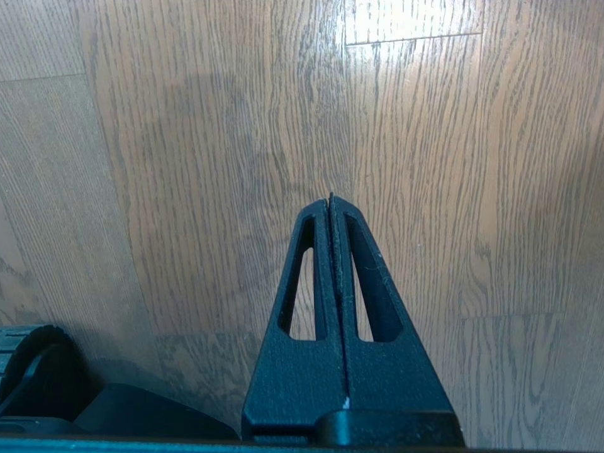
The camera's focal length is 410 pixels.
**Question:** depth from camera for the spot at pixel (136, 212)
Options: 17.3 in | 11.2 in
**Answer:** 17.3 in

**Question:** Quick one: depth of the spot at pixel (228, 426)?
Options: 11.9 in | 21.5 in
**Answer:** 21.5 in

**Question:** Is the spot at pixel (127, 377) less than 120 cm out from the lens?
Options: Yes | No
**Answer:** Yes

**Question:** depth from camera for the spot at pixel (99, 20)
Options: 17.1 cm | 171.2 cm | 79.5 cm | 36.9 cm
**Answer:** 36.9 cm

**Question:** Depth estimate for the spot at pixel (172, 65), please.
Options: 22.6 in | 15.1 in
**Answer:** 15.1 in

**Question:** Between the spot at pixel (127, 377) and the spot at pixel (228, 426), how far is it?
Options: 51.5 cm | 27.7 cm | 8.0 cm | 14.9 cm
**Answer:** 14.9 cm

